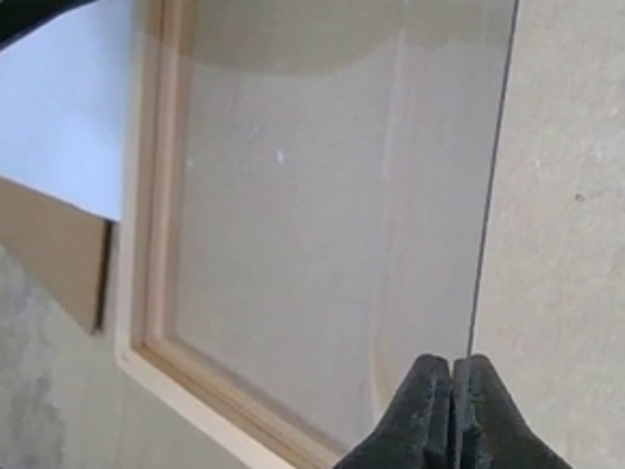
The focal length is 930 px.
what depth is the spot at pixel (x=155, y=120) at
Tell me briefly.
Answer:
Roughly 45.5 cm from the viewpoint.
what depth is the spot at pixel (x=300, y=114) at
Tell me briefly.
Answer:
Roughly 38.6 cm from the viewpoint.
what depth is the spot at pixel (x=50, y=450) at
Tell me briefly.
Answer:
Roughly 62.0 cm from the viewpoint.
